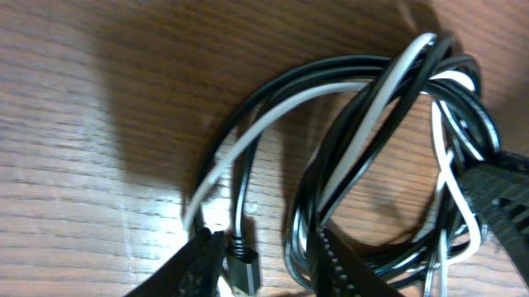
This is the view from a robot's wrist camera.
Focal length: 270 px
Distance from the jaw tips to the black plug at (243, 256) along the approach axis, in cm? Digits only.
1.0
Left/right offset of the black plug at (243, 256) with respect to the end effector, in cm? Digits only. Positive means right.
-0.9
up/down in my cam frame to face the black plug at (243, 256)
down
